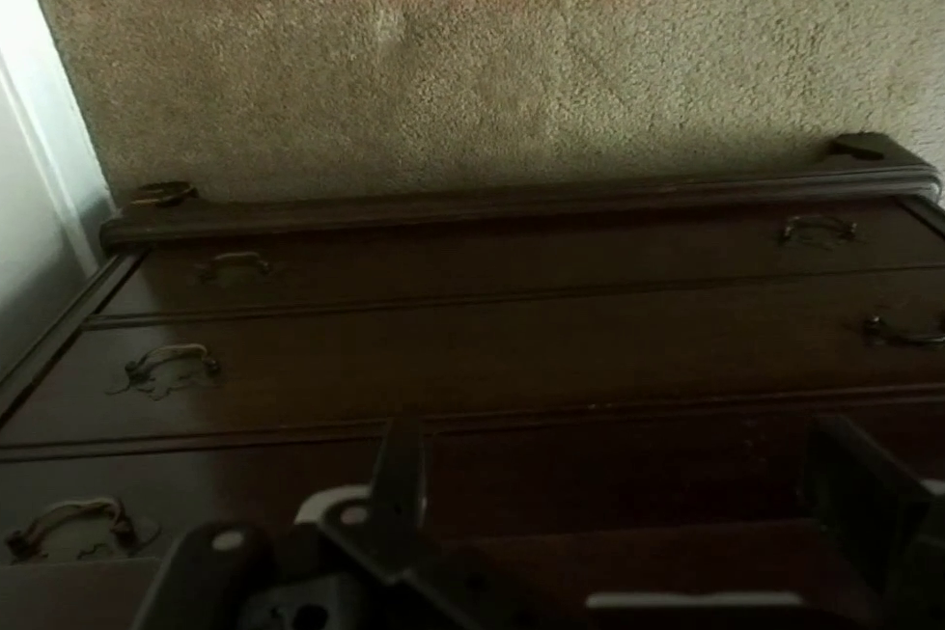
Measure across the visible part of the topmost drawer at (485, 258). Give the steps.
Actual size ~ 77.6 cm
Opposite edges: (125, 283), (929, 228)
Size in the image = sqrt((929 - 125)**2 + (283 - 228)**2) = 806 px
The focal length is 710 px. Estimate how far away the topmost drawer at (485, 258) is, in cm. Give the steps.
Depth = focal length * actual size / size in the image = 710 * 77.6 / 806 = 68.4 cm
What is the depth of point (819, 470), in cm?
15.2
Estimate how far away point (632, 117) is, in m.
0.81
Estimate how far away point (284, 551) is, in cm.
11.2
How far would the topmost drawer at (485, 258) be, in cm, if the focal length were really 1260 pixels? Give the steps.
Depth = focal length * actual size / size in the image = 1260 * 77.6 / 806 = 121.3 cm
